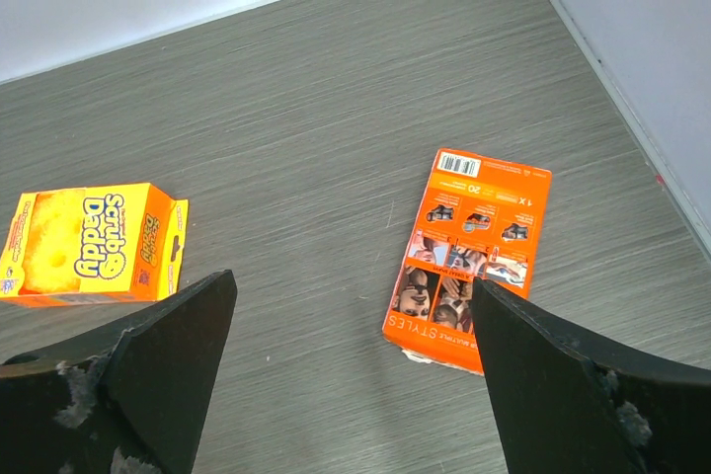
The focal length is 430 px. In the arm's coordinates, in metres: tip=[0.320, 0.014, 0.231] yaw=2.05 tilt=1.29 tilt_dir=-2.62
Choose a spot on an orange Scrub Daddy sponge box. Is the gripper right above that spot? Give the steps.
Orange Scrub Daddy sponge box: at (96, 237)
Where the gripper would land: (396, 364)
Offset right in the picture ≈ -0.260 m
Offset up in the picture ≈ 0.106 m
Picture right, in the arm's axes = (cos(yaw), sin(yaw)) = (cos(2.05), sin(2.05)) = (-0.461, 0.887)
Picture up, in the arm's axes = (-sin(yaw), cos(yaw)) = (-0.887, -0.461)
Move = offset right · picture right + offset up · picture up = -0.260 · (-0.461, 0.887) + 0.106 · (-0.887, -0.461) = (0.026, -0.279) m
New position = tip + move = (0.320, 0.014) + (0.026, -0.279) = (0.346, -0.265) m
Length of the move = √(0.026² + (-0.279)²) = 0.280 m
Lined up (within 0.02 m)? 0.280 ≥ 0.02, so no
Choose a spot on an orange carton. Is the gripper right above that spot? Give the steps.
Orange carton: at (474, 239)
Where the gripper would land: (396, 364)
Offset right in the picture ≈ 0.070 m
Offset up in the picture ≈ 0.096 m
Picture right, in the arm's axes = (cos(yaw), sin(yaw)) = (cos(2.05), sin(2.05)) = (-0.461, 0.887)
Picture up, in the arm's axes = (-sin(yaw), cos(yaw)) = (-0.887, -0.461)
Move = offset right · picture right + offset up · picture up = 0.070 · (-0.461, 0.887) + 0.096 · (-0.887, -0.461) = (-0.117, 0.018) m
New position = tip + move = (0.320, 0.014) + (-0.117, 0.018) = (0.203, 0.032) m
Length of the move = √((-0.117)² + 0.018²) = 0.118 m
Lined up (within 0.02 m)? 0.118 ≥ 0.02, so no
